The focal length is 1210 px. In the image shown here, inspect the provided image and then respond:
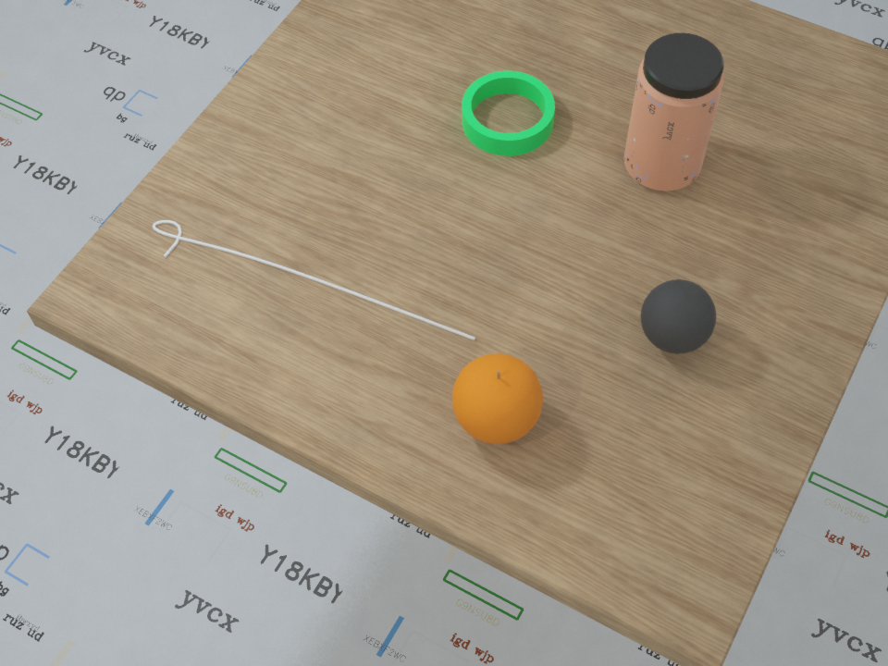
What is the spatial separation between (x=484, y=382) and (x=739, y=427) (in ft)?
0.774

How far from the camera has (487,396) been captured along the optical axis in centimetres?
100.4

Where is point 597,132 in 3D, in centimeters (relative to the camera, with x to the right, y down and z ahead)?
(15.7, -20.6, 124.3)

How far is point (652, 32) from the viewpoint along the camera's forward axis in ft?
4.321

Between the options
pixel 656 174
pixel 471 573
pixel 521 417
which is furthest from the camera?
pixel 471 573

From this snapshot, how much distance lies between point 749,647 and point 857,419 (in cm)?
40.9

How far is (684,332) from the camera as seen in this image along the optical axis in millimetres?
1054

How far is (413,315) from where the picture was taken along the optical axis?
3.690 ft

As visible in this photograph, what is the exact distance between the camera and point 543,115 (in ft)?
4.019

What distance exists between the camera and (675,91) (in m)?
1.081

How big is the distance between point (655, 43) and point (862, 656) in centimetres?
96.5

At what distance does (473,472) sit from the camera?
3.422 feet

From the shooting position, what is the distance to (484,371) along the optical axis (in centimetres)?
101.5

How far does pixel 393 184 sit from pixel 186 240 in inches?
8.33

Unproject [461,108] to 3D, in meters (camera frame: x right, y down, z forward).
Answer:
(0.018, -0.234, 1.263)

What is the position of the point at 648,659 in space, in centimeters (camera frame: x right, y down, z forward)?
(27.9, 44.5, 164.9)

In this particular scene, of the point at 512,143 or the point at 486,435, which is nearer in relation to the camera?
the point at 486,435

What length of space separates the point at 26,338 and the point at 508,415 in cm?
118.1

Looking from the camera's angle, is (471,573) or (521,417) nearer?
(521,417)

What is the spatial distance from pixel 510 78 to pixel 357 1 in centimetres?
21.8

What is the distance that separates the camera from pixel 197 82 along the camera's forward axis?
2.224m

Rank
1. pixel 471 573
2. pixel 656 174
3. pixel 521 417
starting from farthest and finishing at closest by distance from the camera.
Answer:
pixel 471 573, pixel 656 174, pixel 521 417
